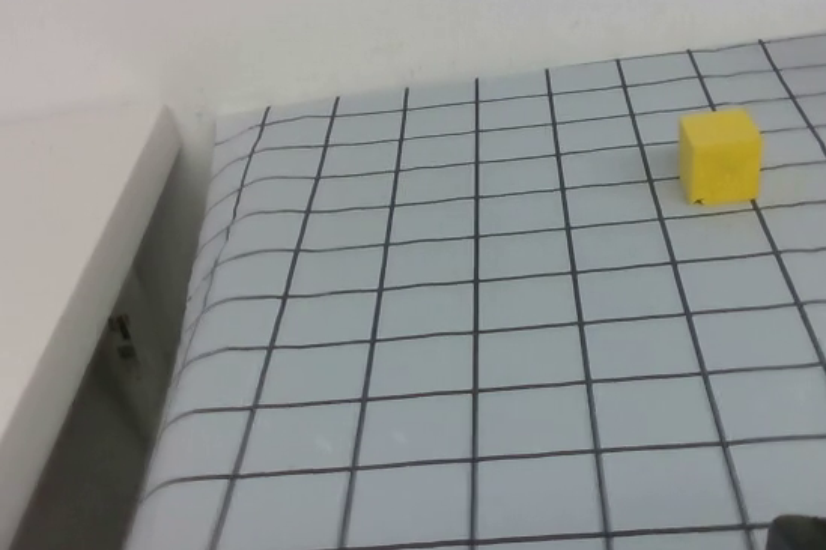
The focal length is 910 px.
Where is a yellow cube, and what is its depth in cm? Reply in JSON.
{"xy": [719, 143], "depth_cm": 46.6}
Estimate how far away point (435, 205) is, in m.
0.522
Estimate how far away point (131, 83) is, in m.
0.643
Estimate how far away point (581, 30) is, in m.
0.638
